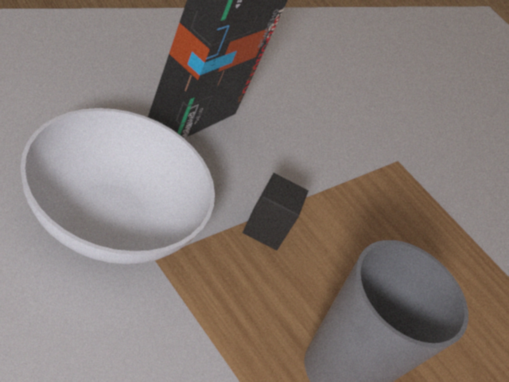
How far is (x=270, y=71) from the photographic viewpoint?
2.398ft

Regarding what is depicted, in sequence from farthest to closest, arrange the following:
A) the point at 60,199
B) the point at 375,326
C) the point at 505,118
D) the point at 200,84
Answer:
the point at 505,118 > the point at 200,84 > the point at 60,199 > the point at 375,326

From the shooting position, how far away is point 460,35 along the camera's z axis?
970 millimetres

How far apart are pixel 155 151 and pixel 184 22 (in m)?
0.107

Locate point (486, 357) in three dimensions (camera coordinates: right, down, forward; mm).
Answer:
(197, 142, 563)

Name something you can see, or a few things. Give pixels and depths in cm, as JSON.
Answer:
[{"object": "bowl", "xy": [116, 185], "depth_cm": 53.5}]

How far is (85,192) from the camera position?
0.519 m

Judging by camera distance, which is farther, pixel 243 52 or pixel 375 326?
pixel 243 52

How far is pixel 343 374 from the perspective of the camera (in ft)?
1.476

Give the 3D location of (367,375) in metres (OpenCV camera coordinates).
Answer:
(0.075, 0.122, 0.438)

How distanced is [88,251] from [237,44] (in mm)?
220

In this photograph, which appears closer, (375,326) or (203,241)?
(375,326)

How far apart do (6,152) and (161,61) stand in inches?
8.13

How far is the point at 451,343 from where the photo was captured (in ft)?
1.336

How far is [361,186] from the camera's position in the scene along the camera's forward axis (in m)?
0.654

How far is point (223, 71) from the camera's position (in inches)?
22.40

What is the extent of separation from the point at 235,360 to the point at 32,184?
0.637 feet

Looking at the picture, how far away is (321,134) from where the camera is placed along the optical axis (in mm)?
687
